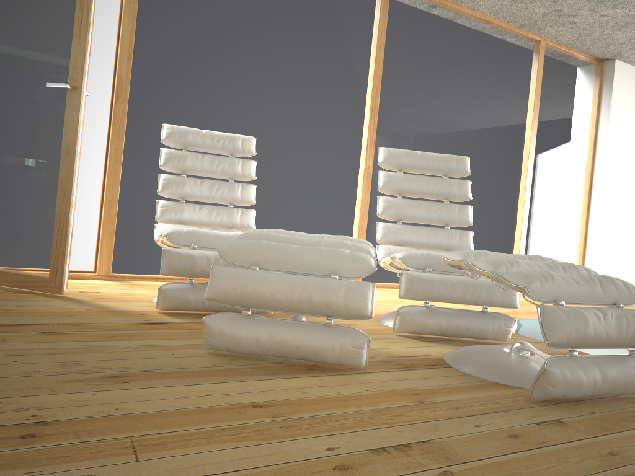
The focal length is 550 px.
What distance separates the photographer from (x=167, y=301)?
247 cm

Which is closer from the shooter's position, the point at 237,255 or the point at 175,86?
the point at 237,255

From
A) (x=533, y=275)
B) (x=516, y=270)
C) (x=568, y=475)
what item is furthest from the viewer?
(x=516, y=270)

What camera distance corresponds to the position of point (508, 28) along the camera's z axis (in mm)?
5036

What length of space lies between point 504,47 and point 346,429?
4575 mm

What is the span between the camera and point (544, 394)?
1656mm

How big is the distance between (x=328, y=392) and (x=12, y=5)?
2.50 meters

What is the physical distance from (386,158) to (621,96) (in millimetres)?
3831

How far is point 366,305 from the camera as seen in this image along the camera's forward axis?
180cm

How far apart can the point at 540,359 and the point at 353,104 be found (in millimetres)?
2684

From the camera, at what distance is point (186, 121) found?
141 inches

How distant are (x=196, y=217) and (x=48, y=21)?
4.00 ft

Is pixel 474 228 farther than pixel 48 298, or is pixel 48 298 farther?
pixel 474 228

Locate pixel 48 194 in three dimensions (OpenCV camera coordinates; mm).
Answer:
(-1308, -129, 2674)

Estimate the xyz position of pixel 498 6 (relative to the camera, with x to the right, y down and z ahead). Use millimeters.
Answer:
(1531, -1821, 4654)

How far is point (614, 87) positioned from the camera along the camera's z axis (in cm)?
566

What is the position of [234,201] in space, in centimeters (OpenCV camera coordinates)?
(-49, -12, 322)

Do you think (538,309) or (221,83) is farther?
(221,83)

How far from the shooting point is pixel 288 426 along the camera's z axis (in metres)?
1.29

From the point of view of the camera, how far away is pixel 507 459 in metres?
1.23

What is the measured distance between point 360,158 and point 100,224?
1970mm

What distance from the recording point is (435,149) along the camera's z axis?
4675 millimetres

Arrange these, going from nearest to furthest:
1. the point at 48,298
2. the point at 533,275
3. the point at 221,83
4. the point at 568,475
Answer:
1. the point at 568,475
2. the point at 533,275
3. the point at 48,298
4. the point at 221,83
